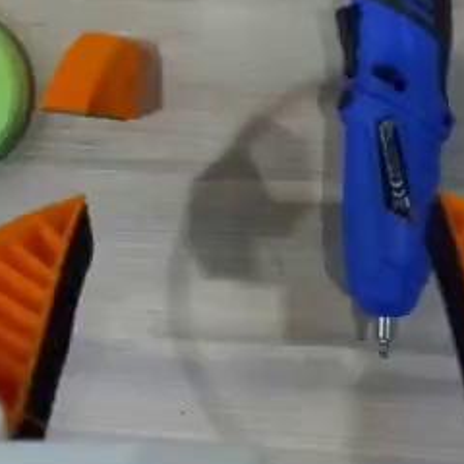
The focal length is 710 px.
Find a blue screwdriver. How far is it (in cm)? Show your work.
Position in the image: (397, 29)
Edge pixels: (343, 123), (451, 123)
Span in the image = 451 - 343 = 108 px
Actual span ≈ 5.2 cm
Distance = focal length * actual span / span in the image = 710 * 5.2 / 108 = 34.2 cm
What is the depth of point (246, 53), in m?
0.373
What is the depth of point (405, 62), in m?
0.329
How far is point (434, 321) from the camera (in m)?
0.375
